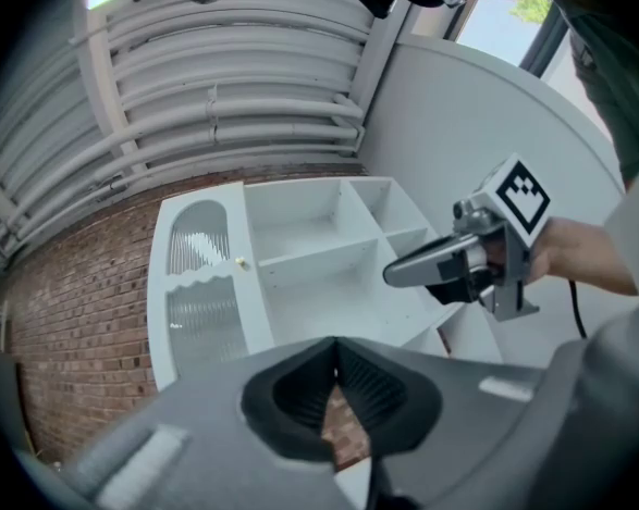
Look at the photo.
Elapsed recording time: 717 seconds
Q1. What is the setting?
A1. It is a room with a brick-patterned surface, white walls and exposed white pipes.

Q2. For this image, determine the depth of the surface at <332, 178>. (in cm)
A2. 65.0 cm

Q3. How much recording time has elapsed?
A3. The elapsed recording time is 717 seconds.

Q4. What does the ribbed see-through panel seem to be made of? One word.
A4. Glass

Q5. Between the surface at <340, 353> and the surface at <210, 128>, what's closest to the camera?
A5. the surface at <340, 353>

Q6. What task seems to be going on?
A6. Someone seems to be using hand-held grippers to work with a white cabinet.

Q7. Verify: the surface at <300, 238> has smaller depth from the camera than the spot near <201, 296>. True or false?
A7. false

